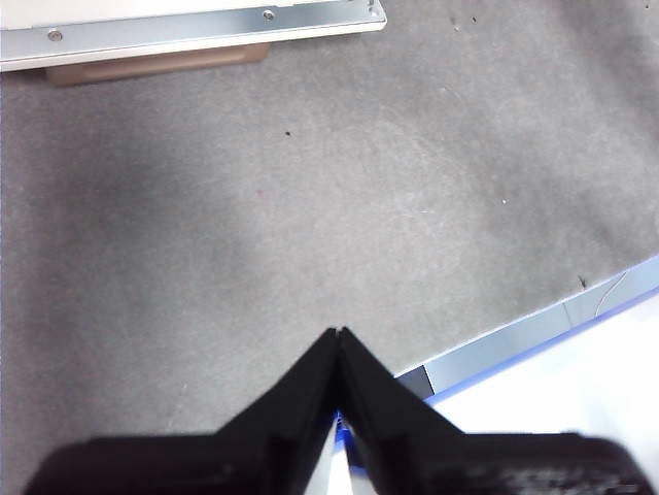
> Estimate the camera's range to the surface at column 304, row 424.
About 8.2 centimeters.
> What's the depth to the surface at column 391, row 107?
About 36.8 centimeters.
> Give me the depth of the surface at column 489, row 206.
About 38.0 centimeters.
